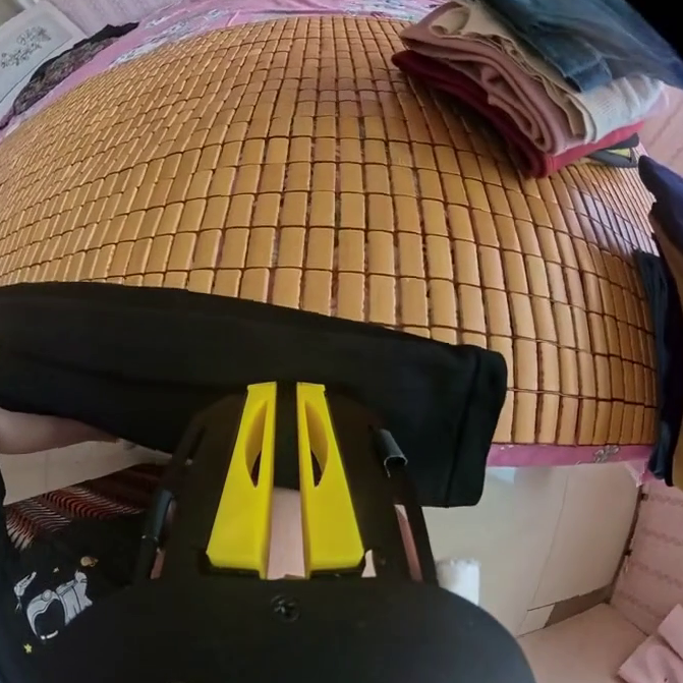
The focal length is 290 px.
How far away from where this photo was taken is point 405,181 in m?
0.29

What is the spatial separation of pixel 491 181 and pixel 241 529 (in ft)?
1.31

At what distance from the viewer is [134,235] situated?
26.8 cm

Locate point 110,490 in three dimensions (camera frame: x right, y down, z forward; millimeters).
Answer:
(-486, 305, 417)

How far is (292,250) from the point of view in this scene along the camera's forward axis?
0.26m

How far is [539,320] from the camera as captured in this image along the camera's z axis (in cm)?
25.7

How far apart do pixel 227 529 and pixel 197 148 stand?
424mm

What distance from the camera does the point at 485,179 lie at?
0.30 metres

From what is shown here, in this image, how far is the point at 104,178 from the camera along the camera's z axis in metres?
0.31

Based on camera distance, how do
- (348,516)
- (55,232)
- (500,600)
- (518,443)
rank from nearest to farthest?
1. (348,516)
2. (518,443)
3. (55,232)
4. (500,600)

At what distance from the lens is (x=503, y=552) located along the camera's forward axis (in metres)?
0.77

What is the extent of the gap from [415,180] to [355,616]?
14.01 inches

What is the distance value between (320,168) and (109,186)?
305 millimetres

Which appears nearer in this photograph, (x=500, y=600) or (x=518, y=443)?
(x=518, y=443)

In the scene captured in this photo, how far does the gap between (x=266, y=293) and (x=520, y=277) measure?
0.835ft

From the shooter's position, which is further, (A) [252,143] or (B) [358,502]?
(A) [252,143]

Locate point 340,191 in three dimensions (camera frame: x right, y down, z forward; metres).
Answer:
(0.004, -0.157, 0.285)

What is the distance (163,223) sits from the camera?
0.887 ft

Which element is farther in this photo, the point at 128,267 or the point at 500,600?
the point at 500,600

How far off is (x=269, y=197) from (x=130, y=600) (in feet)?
1.06

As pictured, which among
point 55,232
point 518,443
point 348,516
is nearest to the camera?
point 348,516

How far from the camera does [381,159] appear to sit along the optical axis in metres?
0.30

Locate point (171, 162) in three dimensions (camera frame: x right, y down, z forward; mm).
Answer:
(-209, -248, 299)
